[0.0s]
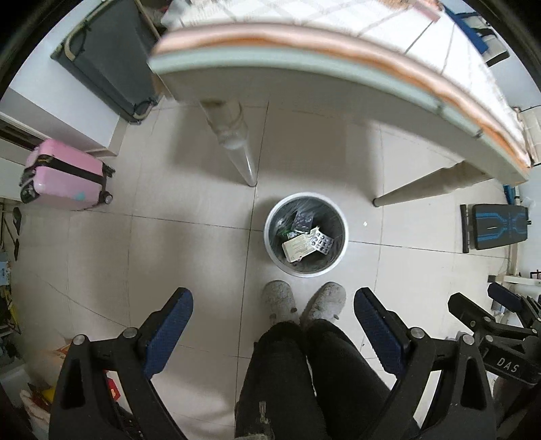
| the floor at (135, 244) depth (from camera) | 91.3 cm. |
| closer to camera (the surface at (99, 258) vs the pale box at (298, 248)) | The pale box at (298, 248). |
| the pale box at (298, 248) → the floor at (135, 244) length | 82.2 cm. |
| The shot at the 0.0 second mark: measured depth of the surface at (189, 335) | 89.3 cm. |
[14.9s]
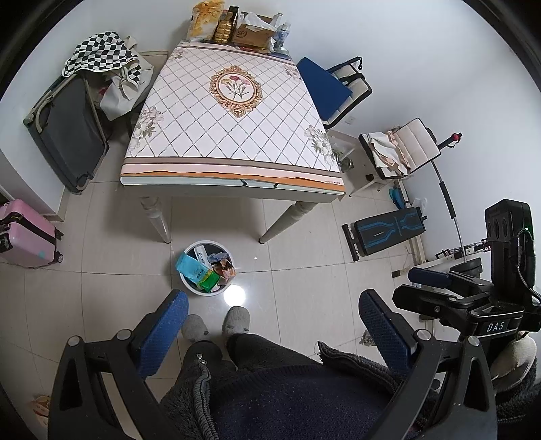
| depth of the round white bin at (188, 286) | 83.0 cm. |
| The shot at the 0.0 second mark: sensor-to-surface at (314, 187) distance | 95.5 cm. |
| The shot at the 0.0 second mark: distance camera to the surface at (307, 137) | 96.5 cm. |
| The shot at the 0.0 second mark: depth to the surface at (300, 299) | 92.5 cm. |
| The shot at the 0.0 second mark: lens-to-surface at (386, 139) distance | 97.6 cm. |
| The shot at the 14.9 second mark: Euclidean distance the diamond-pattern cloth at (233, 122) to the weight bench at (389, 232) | 159.8 cm. |
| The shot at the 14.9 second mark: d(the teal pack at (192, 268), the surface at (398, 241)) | 169.6 cm. |
